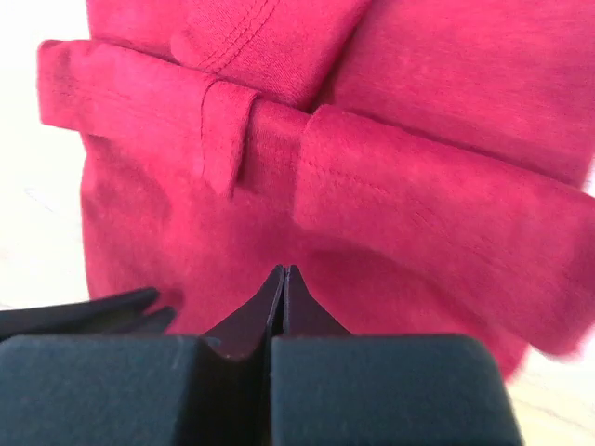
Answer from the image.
The point at (149,197) lies at roughly 0.20 metres from the camera.
The real-world distance between the point at (514,343) and the point at (413,203) is approximately 0.08 metres.
The range from the camera to the folded sleeves at (418,214) is 0.12 metres.
Of the point at (25,237) and the point at (334,38), the one sitting further away is the point at (25,237).
From the viewpoint of this photo, the point at (514,343) is 0.14 metres away.
